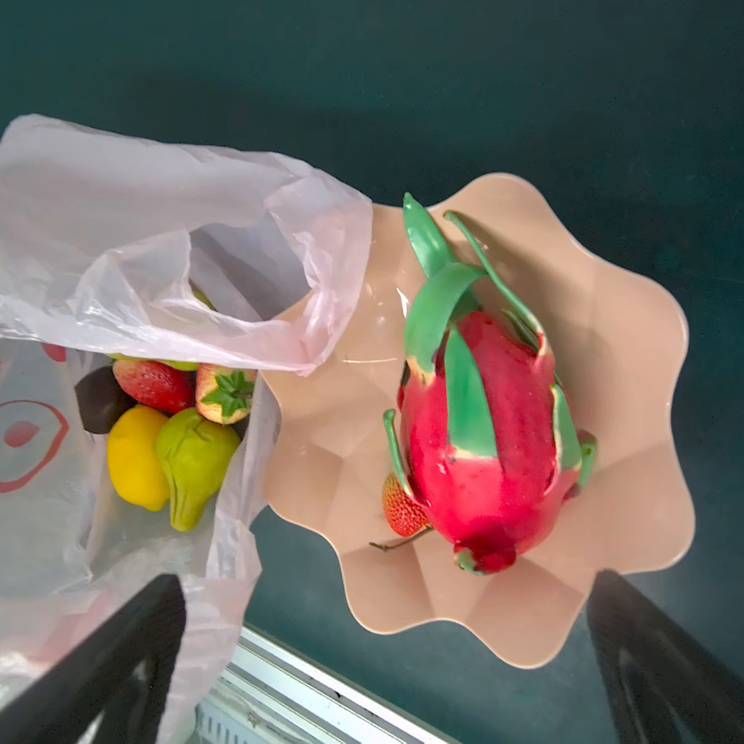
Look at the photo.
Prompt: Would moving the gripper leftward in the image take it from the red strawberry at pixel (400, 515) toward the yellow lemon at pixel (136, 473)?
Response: Yes.

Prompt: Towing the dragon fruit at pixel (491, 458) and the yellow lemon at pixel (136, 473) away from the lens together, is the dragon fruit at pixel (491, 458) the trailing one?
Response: Yes.

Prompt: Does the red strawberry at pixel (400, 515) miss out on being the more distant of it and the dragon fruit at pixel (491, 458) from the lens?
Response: No.

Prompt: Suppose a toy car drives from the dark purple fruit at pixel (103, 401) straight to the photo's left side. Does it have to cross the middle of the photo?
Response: No.

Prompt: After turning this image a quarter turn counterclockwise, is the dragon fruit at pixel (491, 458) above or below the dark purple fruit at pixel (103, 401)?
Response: Above.

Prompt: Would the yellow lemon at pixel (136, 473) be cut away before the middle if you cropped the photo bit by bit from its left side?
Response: Yes.

